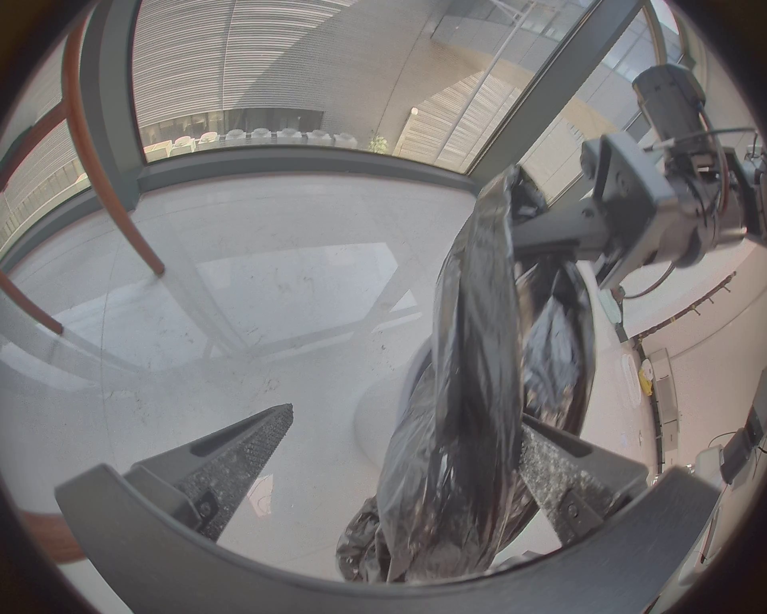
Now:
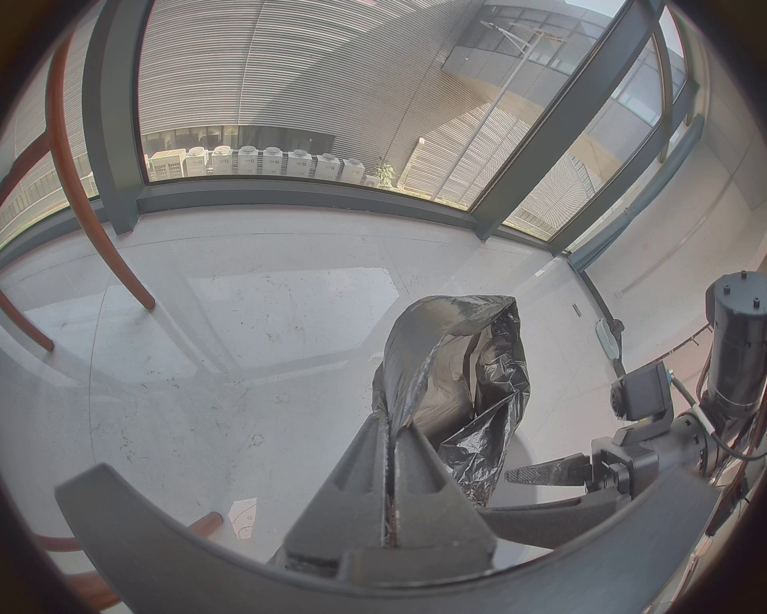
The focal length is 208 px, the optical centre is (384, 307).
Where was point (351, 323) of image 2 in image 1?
[357, 278]
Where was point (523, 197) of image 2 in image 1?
[519, 157]
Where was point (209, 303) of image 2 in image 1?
[215, 268]
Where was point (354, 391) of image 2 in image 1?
[364, 341]
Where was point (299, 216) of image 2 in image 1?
[297, 183]
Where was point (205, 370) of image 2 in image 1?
[215, 331]
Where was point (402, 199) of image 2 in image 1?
[399, 162]
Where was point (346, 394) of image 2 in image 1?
[356, 345]
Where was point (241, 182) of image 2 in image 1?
[234, 153]
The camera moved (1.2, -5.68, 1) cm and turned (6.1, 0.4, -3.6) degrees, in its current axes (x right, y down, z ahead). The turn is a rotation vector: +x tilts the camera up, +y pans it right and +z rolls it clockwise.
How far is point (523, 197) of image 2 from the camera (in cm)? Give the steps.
Same point in image 1: (519, 157)
Lens distortion: too large to triangulate
Depth by eye ≈ 82.4 cm
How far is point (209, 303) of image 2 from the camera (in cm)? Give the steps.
Same point in image 1: (215, 268)
Lens distortion: too large to triangulate
Depth by eye ≈ 35.5 cm
